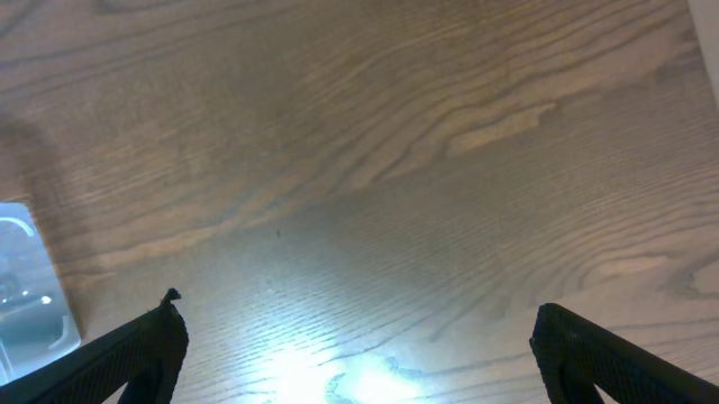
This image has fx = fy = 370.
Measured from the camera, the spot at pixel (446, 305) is 384 mm away.
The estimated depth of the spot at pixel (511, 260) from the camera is 381 mm.
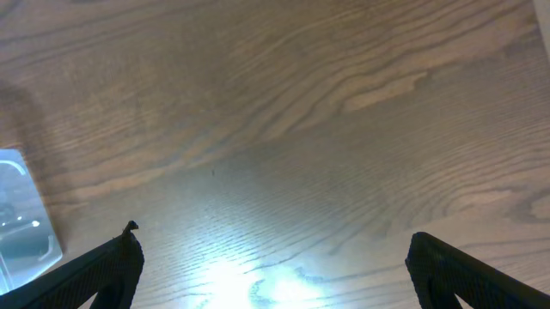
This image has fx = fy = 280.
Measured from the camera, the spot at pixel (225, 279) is 392 mm away.
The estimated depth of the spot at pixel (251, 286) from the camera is 392 mm.
